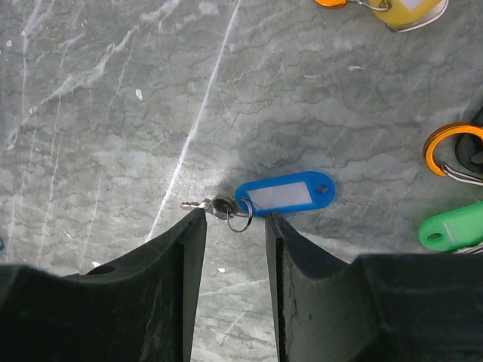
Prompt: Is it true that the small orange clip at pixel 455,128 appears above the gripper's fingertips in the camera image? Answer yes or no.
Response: yes

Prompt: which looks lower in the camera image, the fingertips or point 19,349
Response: point 19,349

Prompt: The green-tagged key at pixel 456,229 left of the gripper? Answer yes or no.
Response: no

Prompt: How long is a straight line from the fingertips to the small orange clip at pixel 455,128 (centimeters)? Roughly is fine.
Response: 10

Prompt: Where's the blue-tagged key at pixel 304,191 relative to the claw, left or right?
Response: right

